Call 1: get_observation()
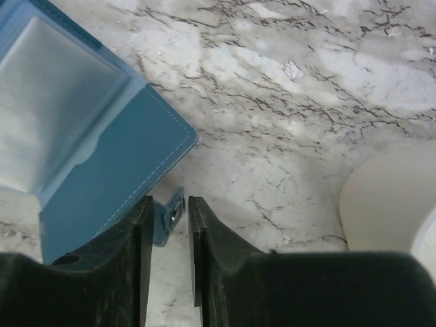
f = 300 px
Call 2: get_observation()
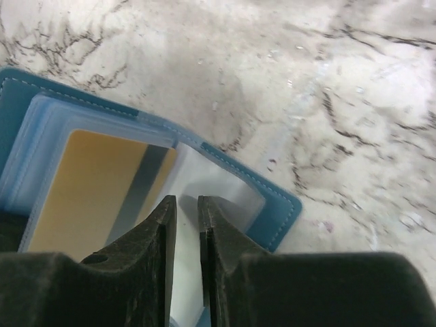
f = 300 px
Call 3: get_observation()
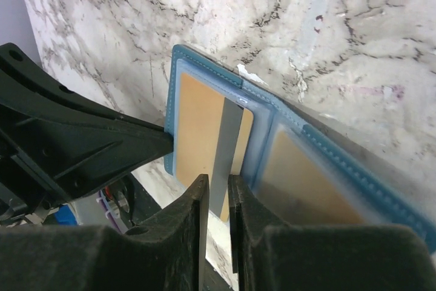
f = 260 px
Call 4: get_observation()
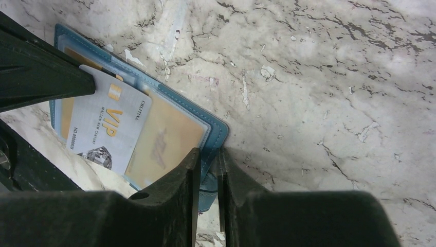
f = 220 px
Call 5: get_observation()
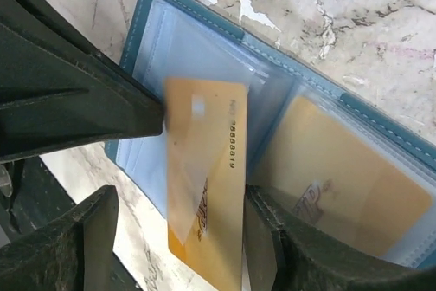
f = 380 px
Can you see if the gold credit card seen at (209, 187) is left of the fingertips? nope
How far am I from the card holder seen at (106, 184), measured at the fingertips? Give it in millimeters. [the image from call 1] around 34 millimeters
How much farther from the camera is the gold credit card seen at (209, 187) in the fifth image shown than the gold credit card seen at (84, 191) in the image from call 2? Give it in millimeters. 29 millimeters
